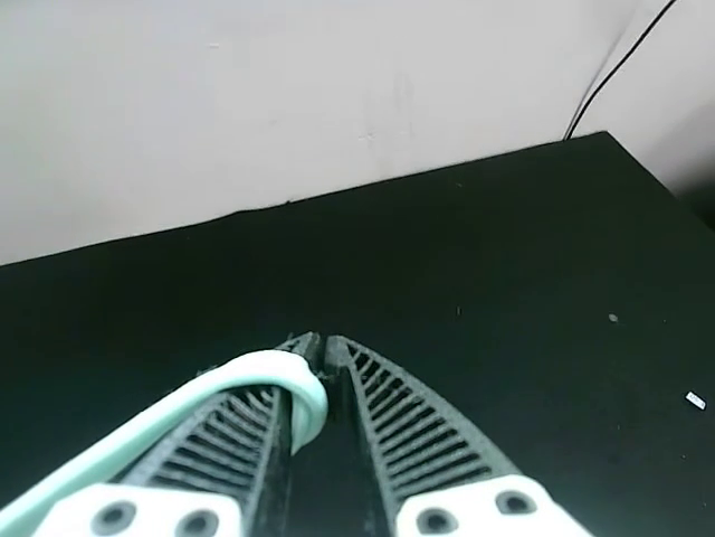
nearer the camera? point (x=92, y=143) or point (x=463, y=267)
point (x=92, y=143)
nearer the camera? point (x=96, y=75) or point (x=201, y=297)
point (x=96, y=75)
nearer the camera? point (x=163, y=265) or point (x=463, y=187)
point (x=163, y=265)
Can you tell how far point (x=287, y=59) is from the camera? [cm] Number only.
40.1
Point (x=163, y=265) to point (x=463, y=187), how far? [cm] Number only.
29.9
How far does point (x=92, y=143) sit from point (x=96, y=75)? [cm] Number only.
5.8
